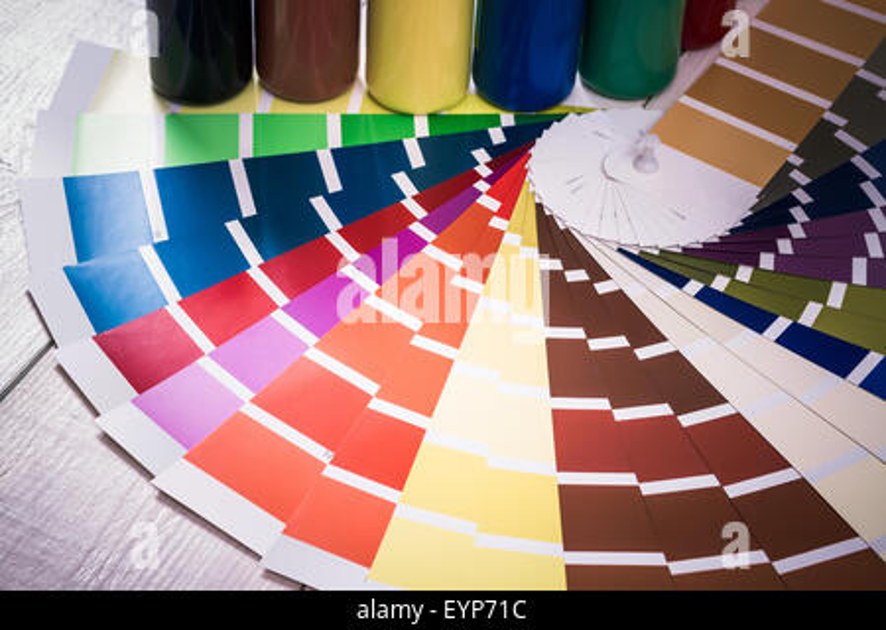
<question>How much distance separates the camera from the color swatch card at x=225, y=134? (Unit: inches)</question>
<answer>roughly 26.6 in</answer>
<question>Give me the direct distance from the color swatch card at x=225, y=134 to the spot at pixel x=71, y=306. (Unit: inches)</question>
<answer>roughly 3.9 in</answer>
<question>What is the distance between the camera and the spot at pixel x=394, y=256? (Unit: inches)</question>
<answer>roughly 25.2 in</answer>
<question>More than 14 in between the camera and the spot at pixel x=855, y=243? True or false?</question>
<answer>true</answer>
<question>Does the gap between the lens and the spot at pixel x=71, y=306 exceed 20 in? True or false?</question>
<answer>true</answer>
<question>From where this photo was taken, how far away is the spot at pixel x=260, y=176? (Unit: inches)</question>
<answer>roughly 26.1 in</answer>
